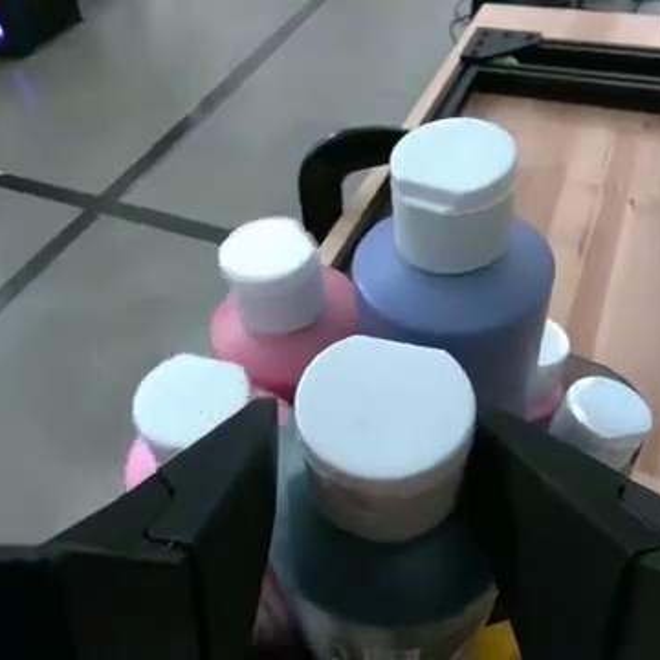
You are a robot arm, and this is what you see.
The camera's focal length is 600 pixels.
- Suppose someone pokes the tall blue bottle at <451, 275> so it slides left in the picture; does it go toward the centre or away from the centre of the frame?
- Toward the centre.
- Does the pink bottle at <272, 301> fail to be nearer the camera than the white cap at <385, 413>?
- Yes.
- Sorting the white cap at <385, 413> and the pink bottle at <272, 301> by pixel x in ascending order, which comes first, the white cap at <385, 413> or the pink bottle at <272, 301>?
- The pink bottle.
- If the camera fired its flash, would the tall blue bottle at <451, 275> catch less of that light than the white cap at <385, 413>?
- Yes.
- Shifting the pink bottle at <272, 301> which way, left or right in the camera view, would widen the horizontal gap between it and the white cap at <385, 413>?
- Left.
